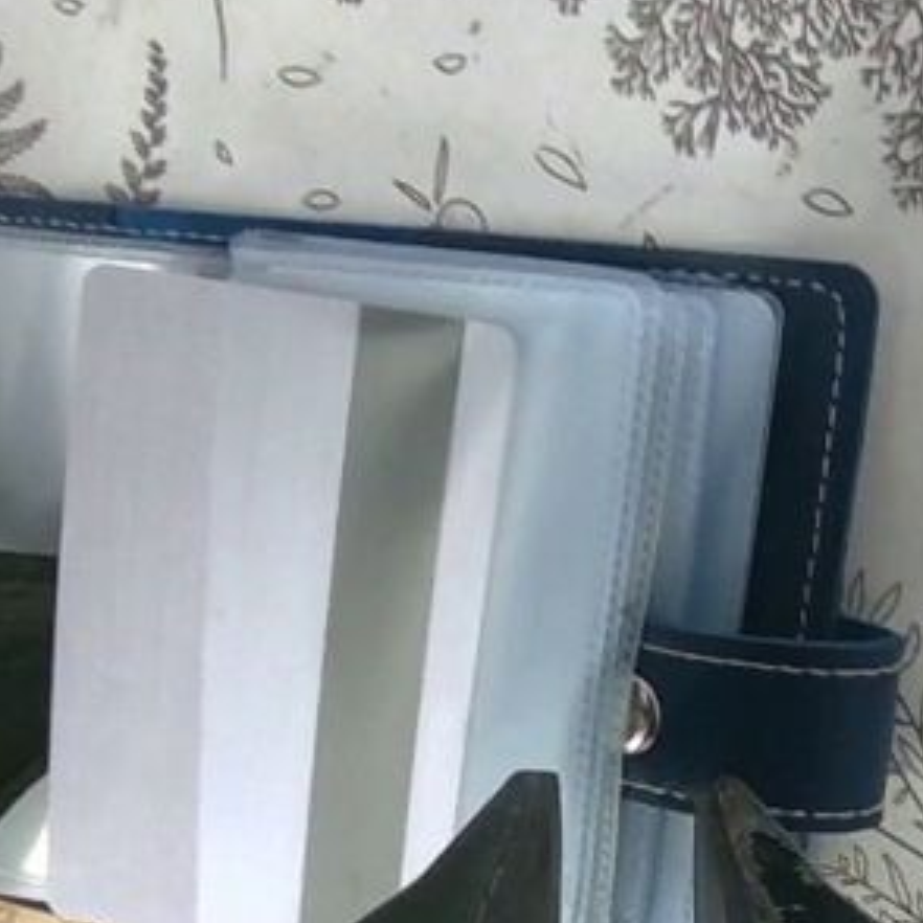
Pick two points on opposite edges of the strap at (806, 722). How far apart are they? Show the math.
Real size ≈ 2.7 cm
Edge pixels: (654, 699), (890, 735)
Size in pixels = √((890 - 654)² + (735 - 699)²) = 239 px
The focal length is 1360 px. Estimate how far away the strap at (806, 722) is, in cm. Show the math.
Depth = focal length × real size / size in pixels = 1360 × 2.7 / 239 = 15.4 cm
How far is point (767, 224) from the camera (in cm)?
15.6
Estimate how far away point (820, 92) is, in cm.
15.2
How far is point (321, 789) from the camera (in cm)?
16.9
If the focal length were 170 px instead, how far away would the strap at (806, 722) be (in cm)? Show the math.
Depth = focal length × real size / size in pixels = 170 × 2.7 / 239 = 1.9 cm
